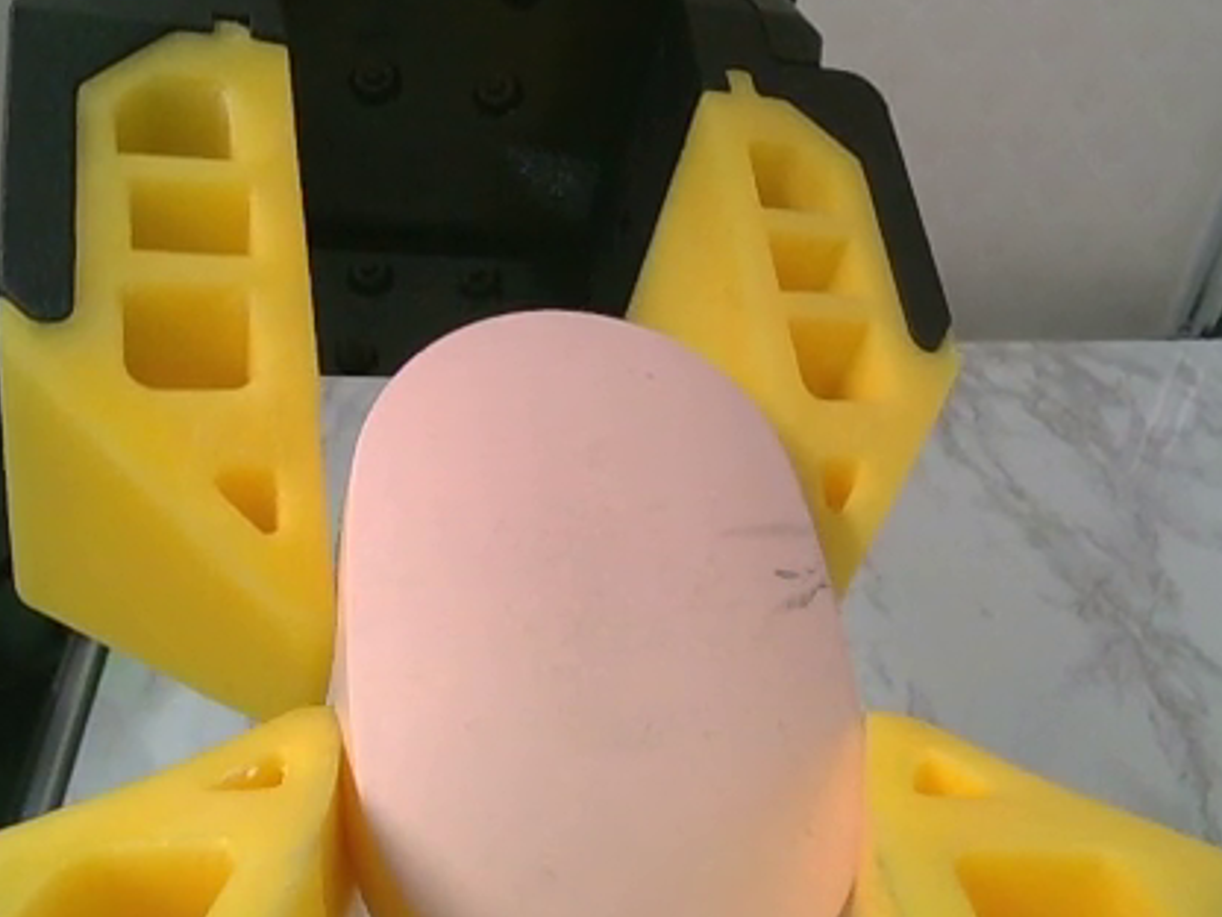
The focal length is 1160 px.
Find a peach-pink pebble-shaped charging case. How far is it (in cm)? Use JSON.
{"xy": [600, 698], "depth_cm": 8.4}
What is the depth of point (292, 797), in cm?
7.6
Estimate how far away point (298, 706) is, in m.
0.10
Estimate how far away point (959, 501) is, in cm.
65.1
